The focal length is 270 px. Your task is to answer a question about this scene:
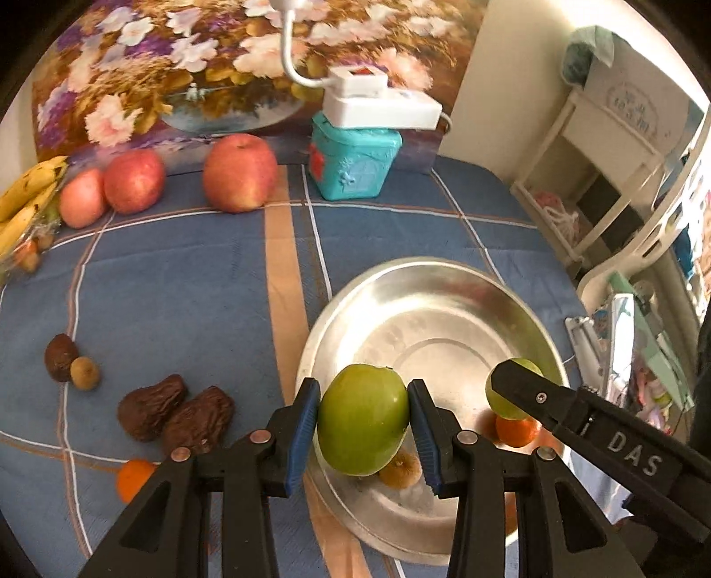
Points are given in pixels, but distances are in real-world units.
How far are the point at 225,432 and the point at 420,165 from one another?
1.286 feet

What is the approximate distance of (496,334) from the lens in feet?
0.773

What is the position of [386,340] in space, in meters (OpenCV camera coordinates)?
(0.021, 0.022, 0.209)

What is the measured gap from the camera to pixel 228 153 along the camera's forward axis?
0.627 ft

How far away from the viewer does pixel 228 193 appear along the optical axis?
20.8 centimetres

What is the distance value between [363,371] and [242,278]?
0.139m

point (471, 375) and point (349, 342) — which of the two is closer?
point (349, 342)

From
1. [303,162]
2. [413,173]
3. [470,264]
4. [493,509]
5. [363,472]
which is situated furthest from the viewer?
[413,173]

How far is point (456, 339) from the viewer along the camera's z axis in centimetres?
22.7

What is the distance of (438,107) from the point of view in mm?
215

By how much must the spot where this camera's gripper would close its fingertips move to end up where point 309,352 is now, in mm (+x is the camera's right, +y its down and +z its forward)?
(-29, -11, 27)

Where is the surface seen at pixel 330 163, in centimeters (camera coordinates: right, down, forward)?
(-2.8, -14.6, 23.9)

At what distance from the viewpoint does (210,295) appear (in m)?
0.185

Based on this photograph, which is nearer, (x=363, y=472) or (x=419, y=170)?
(x=363, y=472)

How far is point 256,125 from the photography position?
0.802 ft

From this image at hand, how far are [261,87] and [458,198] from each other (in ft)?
0.975

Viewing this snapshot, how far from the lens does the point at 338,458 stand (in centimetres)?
9.8

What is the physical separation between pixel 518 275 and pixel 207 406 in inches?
13.62

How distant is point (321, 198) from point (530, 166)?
461 millimetres

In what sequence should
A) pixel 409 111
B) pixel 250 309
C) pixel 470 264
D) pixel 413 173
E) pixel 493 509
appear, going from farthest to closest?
pixel 413 173
pixel 470 264
pixel 409 111
pixel 250 309
pixel 493 509

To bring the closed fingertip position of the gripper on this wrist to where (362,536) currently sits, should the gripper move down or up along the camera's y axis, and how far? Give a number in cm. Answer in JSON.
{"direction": "down", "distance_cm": 8.6}

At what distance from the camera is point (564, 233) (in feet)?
1.328

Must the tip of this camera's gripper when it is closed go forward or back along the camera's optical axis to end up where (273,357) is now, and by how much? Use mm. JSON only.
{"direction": "forward", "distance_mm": 48}

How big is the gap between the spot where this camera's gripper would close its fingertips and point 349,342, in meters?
0.064

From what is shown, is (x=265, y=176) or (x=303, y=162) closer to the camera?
(x=265, y=176)

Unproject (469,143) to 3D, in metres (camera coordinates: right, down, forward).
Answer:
(0.203, -0.312, 0.407)

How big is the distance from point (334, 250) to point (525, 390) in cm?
18.4
